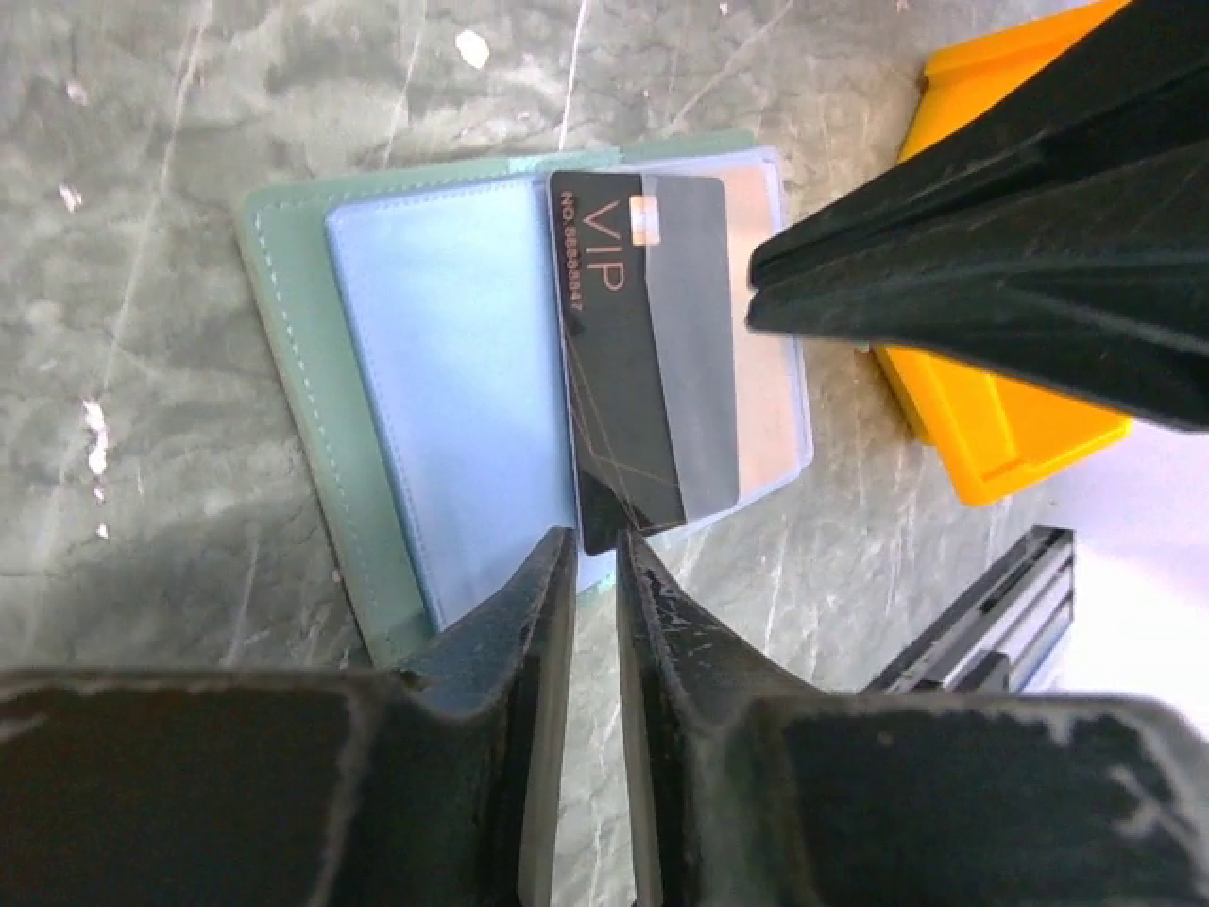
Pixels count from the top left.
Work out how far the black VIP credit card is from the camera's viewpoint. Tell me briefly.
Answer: Approximately 17.0 cm.
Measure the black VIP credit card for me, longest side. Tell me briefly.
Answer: It's 8.5 cm long.
